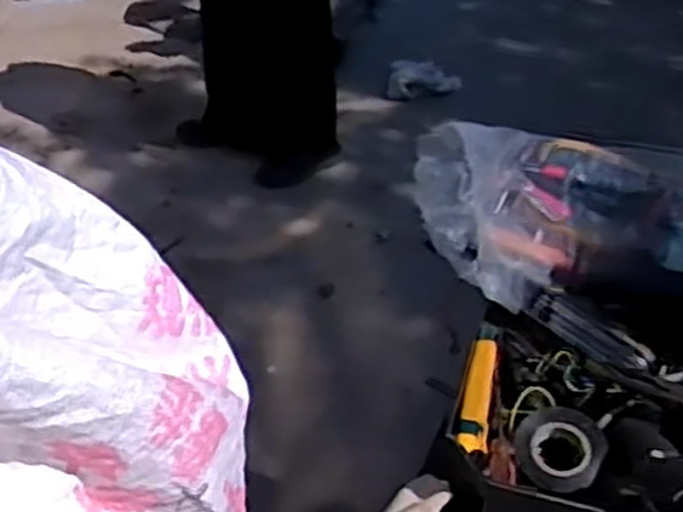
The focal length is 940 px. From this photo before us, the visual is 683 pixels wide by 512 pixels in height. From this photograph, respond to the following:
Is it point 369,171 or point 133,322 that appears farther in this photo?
point 369,171

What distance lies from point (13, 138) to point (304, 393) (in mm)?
1204

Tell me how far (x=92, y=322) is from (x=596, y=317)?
1.213ft

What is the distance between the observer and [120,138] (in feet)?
8.297

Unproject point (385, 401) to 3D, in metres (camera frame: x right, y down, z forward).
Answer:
(0.084, 0.279, 1.805)

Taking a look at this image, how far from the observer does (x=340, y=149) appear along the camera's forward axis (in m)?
2.393

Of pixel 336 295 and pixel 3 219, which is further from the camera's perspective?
pixel 336 295

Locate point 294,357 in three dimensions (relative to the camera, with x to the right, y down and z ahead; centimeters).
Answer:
(-9.5, 20.6, 189.8)

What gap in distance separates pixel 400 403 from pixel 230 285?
0.466 metres

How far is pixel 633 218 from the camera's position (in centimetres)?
73.9

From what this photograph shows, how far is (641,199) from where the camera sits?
29.39 inches

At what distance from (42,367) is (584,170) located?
1.531 ft

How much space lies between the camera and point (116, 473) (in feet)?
1.652

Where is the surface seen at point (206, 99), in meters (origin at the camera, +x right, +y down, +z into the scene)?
(-0.357, -0.413, 2.466)

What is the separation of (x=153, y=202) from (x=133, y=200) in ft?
0.156

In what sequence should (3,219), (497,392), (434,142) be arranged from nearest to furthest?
(3,219) < (497,392) < (434,142)

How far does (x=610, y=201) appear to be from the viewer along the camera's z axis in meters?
0.747

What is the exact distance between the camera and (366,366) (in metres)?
1.855

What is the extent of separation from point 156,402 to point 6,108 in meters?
2.407

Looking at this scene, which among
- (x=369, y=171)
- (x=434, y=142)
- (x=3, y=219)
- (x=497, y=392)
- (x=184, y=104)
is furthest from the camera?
(x=184, y=104)

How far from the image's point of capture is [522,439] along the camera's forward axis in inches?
25.13

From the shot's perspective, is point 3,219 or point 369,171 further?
point 369,171

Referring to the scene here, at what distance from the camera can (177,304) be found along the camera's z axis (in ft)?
1.869
